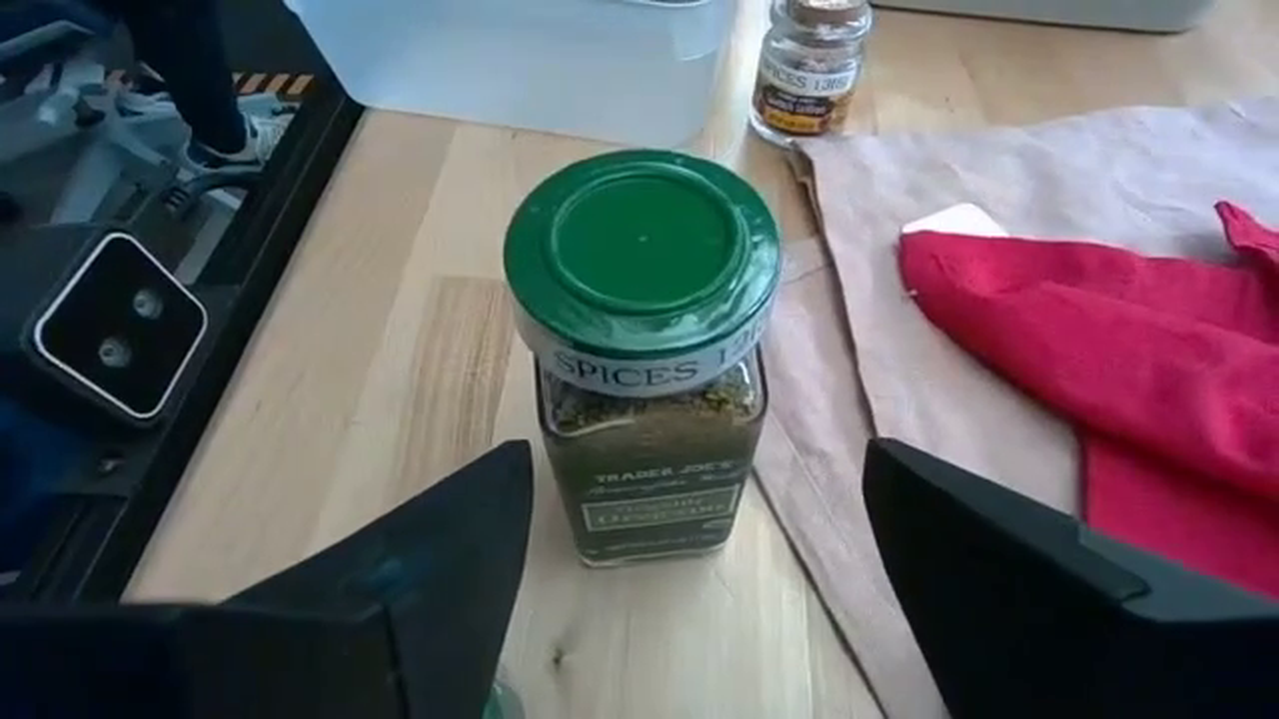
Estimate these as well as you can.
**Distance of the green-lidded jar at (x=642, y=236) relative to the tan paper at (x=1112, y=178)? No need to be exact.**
249 mm

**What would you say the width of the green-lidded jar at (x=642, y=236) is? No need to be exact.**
36 mm

